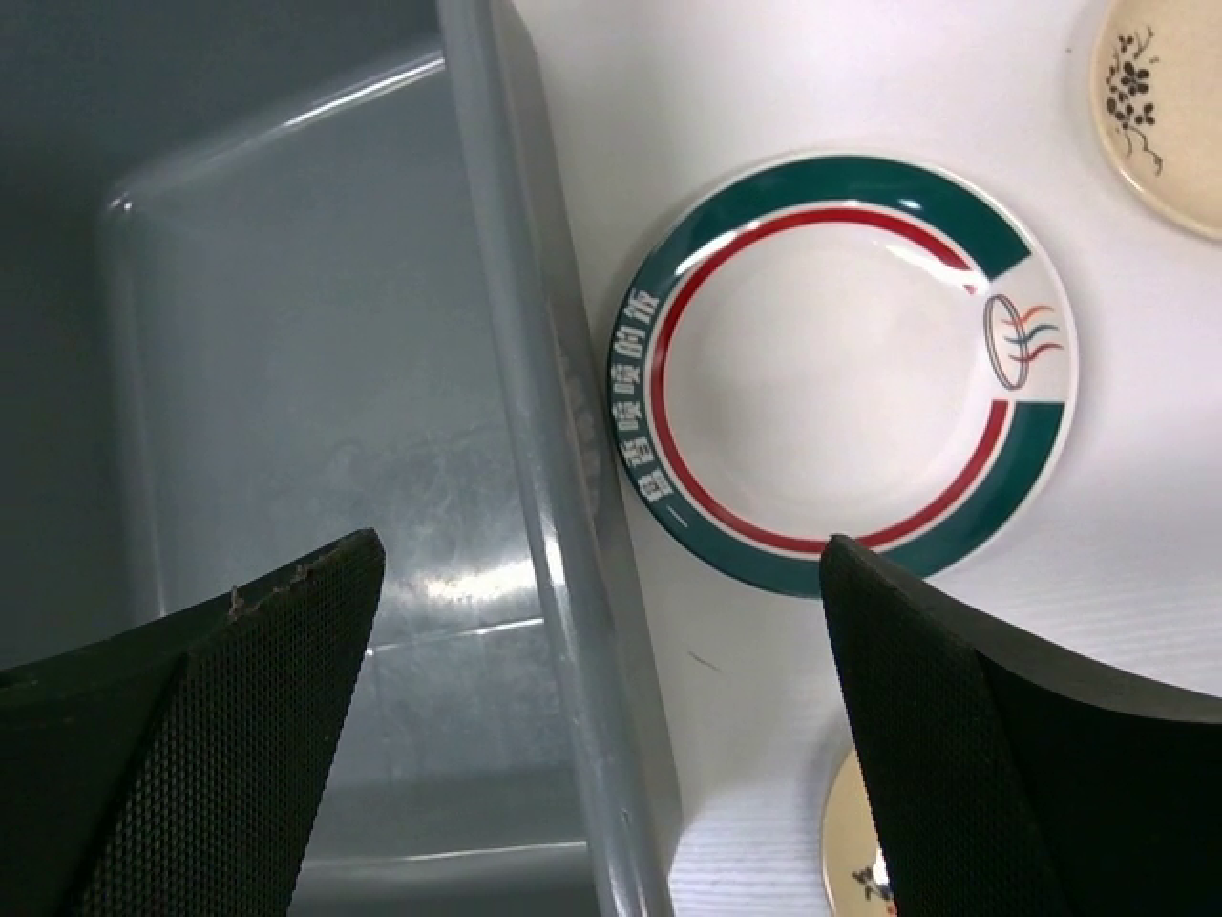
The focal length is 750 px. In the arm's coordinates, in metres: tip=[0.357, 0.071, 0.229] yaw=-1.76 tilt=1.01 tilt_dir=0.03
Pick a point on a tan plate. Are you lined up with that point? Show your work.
Tan plate: at (1156, 67)
Where the gripper would land if it went straight down: (764, 540)
Error right in the image ≈ 0.167 m
Error up in the image ≈ 0.199 m
Image right, in the arm's axes = (cos(yaw), sin(yaw)) = (cos(-1.76), sin(-1.76)) = (-0.188, -0.982)
Image up, in the arm's axes = (-sin(yaw), cos(yaw)) = (0.982, -0.188)
Move = error right * image right + error up * image up = 0.167 * (-0.188, -0.982) + 0.199 * (0.982, -0.188) = (0.164, -0.201) m
New position = tip + move = (0.357, 0.071) + (0.164, -0.201) = (0.521, -0.130) m
Length of the move = sqrt(0.164^2 + (-0.201)^2) = 0.259 m
Lined up (within 0.02 m)? 0.259 >= 0.02, so no
